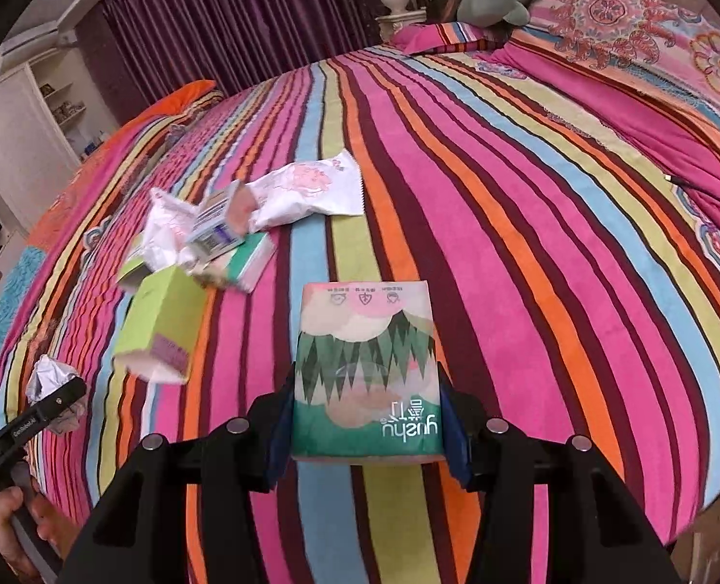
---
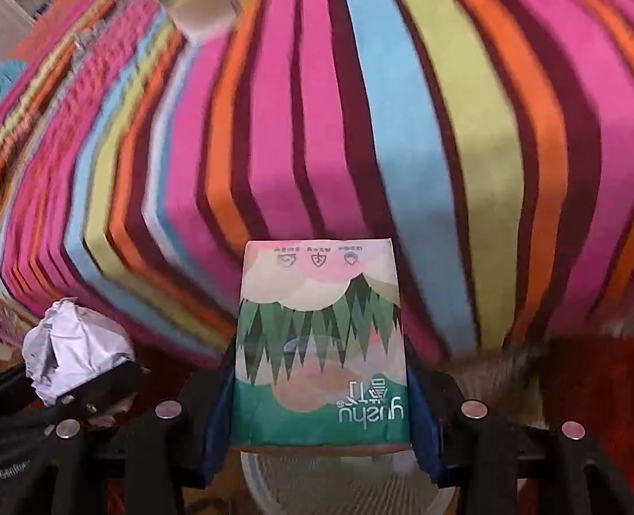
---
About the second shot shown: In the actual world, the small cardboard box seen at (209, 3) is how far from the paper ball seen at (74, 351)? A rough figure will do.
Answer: Approx. 0.29 m.
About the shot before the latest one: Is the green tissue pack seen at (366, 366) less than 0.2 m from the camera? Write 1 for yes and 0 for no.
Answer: 1
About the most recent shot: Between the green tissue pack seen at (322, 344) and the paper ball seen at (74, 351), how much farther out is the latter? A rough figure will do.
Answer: Approx. 0.06 m.
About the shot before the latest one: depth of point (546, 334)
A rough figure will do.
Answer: Approx. 0.15 m.
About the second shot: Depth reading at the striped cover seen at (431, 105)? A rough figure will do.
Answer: Approx. 0.15 m.
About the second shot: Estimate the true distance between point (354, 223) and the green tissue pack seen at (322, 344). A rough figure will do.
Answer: Approx. 0.09 m.
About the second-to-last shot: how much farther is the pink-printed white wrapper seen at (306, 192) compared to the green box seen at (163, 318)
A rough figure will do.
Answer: Approx. 0.06 m.
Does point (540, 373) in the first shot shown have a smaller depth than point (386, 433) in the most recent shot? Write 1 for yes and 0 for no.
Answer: 0
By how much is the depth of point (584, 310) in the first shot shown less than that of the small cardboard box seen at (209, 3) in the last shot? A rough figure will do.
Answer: 0.09 m.
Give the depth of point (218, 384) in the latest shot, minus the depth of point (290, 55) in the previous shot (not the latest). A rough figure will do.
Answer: -1.89 m.
